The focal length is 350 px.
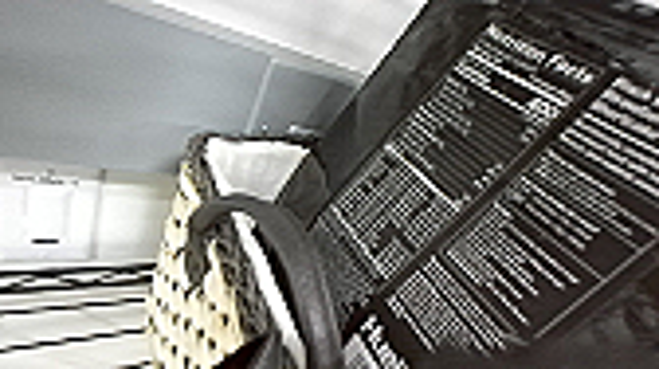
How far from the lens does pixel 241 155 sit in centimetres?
26.4

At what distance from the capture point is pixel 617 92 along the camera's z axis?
16.8 cm

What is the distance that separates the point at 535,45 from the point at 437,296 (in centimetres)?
15.1

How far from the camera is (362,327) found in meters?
0.211

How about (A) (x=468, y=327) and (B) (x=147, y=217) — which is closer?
(A) (x=468, y=327)

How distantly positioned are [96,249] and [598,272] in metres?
0.427

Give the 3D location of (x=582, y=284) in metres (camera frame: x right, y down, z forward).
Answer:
(0.114, 0.040, 0.155)

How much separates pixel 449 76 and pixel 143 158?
24.8 cm

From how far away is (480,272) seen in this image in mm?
181

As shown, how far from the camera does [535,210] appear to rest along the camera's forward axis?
0.174m

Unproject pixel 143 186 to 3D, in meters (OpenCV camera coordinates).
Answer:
(-0.185, -0.008, 0.357)

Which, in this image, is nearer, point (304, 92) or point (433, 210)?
point (433, 210)

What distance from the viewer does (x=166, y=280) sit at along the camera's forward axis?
0.263 m

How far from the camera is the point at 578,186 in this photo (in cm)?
16.6

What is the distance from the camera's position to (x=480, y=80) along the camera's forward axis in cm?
21.0

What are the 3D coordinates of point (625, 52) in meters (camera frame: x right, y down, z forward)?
(0.147, -0.069, 0.170)

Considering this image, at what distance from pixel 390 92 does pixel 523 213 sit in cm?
12.2

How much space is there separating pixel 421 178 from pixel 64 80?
24.9cm

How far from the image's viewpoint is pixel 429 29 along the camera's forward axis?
24.2 centimetres

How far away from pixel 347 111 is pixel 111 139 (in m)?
0.186
